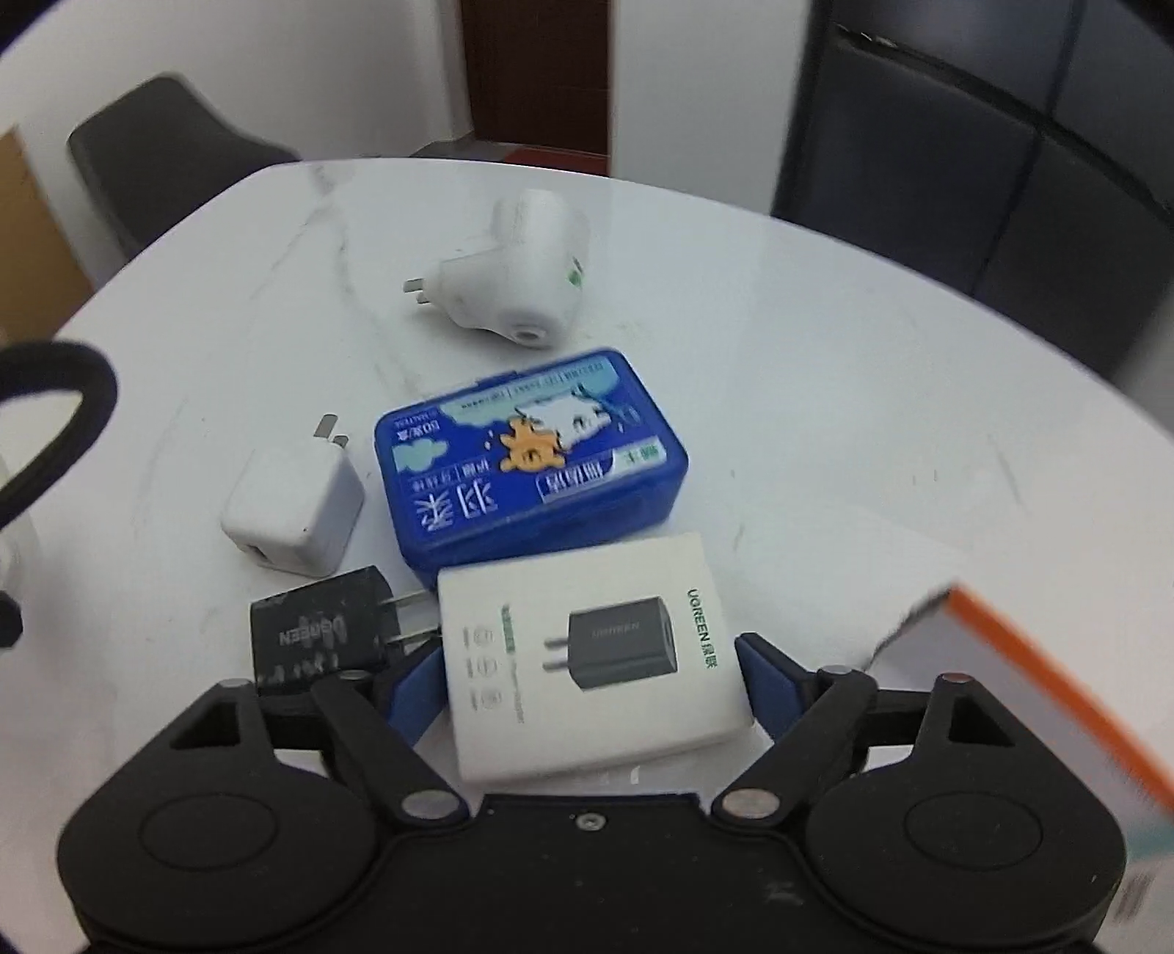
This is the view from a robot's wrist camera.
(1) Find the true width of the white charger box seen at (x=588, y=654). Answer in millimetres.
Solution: Approximately 72 millimetres.
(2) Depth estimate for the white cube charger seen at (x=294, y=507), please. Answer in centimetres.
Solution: Approximately 15.8 centimetres.
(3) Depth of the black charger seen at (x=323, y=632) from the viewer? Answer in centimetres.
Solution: Approximately 14.2 centimetres.
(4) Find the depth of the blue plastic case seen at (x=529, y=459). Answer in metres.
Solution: Approximately 0.159 metres.
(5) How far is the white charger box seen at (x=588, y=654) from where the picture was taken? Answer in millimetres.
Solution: Approximately 130 millimetres.
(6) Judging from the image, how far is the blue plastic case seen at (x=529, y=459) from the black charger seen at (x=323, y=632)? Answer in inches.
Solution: Approximately 3.1 inches.
